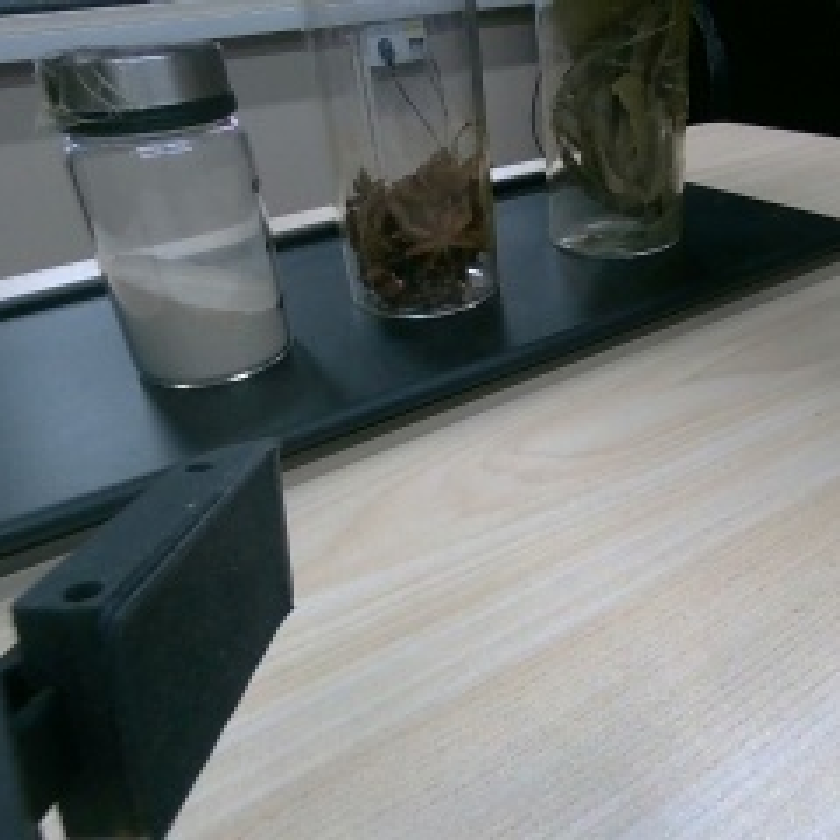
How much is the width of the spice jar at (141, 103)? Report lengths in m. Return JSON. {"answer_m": 0.054}
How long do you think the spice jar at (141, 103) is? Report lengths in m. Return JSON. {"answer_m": 0.106}
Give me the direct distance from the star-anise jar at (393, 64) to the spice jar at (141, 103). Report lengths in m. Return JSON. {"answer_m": 0.084}
